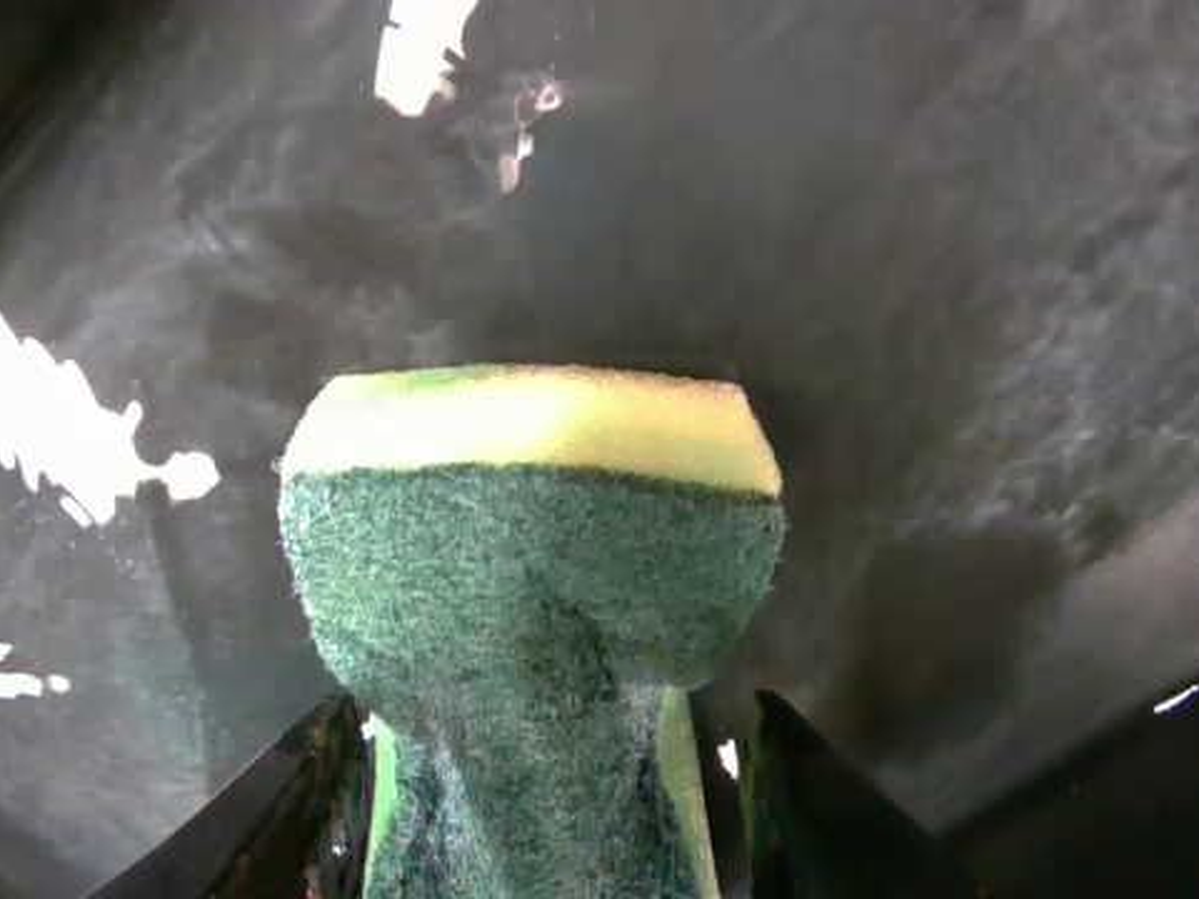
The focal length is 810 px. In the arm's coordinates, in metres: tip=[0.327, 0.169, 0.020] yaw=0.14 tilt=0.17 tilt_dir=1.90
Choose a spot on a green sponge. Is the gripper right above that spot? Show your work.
Green sponge: at (535, 525)
Going straight down, the gripper lands at: (549, 739)
Offset right in the image ≈ 0.000 m
Offset up in the image ≈ 0.032 m
Image right, in the arm's axes = (cos(yaw), sin(yaw)) = (cos(0.14), sin(0.14)) = (0.990, 0.140)
Image up, in the arm's axes = (-sin(yaw), cos(yaw)) = (-0.140, 0.990)
Move = offset right × image right + offset up × image up = 0.000 × (0.990, 0.140) + 0.032 × (-0.140, 0.990) = (-0.004, 0.032) m
Goal = tip + move = (0.327, 0.169) + (-0.004, 0.032) = (0.323, 0.201) m
Distance to move = √((-0.004)² + 0.032²) = 0.032 m
Lined up (within 0.02 m)? 0.032 ≥ 0.02, so no
